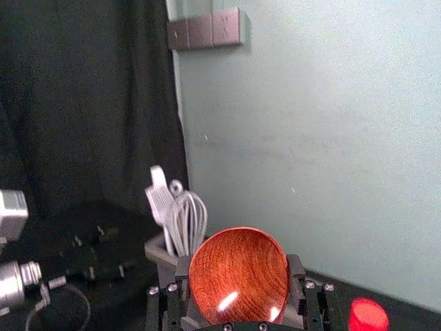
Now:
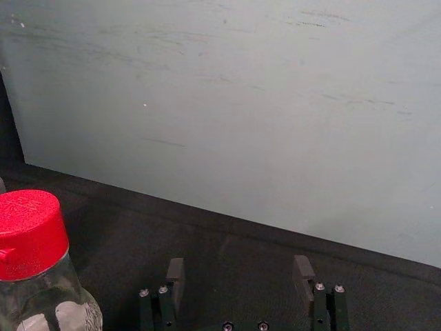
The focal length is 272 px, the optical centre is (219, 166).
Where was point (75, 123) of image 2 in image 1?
[235, 203]
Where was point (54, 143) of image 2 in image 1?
[216, 217]
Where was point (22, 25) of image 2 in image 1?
[206, 137]
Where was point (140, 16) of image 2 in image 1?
[294, 128]
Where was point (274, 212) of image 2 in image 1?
[424, 290]
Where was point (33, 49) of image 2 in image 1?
[210, 152]
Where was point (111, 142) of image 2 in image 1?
[263, 218]
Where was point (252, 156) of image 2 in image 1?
[396, 234]
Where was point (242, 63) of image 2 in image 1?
[382, 158]
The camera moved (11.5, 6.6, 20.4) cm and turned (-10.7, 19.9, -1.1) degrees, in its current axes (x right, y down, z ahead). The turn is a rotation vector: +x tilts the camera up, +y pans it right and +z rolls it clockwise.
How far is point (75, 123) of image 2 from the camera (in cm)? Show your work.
In image 1: (235, 203)
Lens distortion: small
Without the rotation = (235, 203) rotated by (10.7, -19.9, 1.1) degrees = (138, 151)
Shift in x = 138 − 75 = 63 px
Pixels from centre = 138 − 219 = -81 px
Depth = (focal length × move right − pixels from centre × move ahead) / shift = (272 × 11.5 − (-81) × 20.4) / 63 = (3128 − (-1652.4)) / 63 = 4780.4 / 63 = 75.9 cm
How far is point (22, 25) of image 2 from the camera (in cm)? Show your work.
In image 1: (206, 137)
Lens distortion: small
Without the rotation = (206, 137) rotated by (10.7, -19.9, 1.1) degrees = (104, 77)
Shift in x = 104 − 22 = 82 px
Pixels from centre = 104 − 219 = -115 px
Depth = (focal length × move right − pixels from centre × move ahead) / shift = (272 × 11.5 − (-115) × 20.4) / 82 = (3128 − (-2346)) / 82 = 5474 / 82 = 66.8 cm
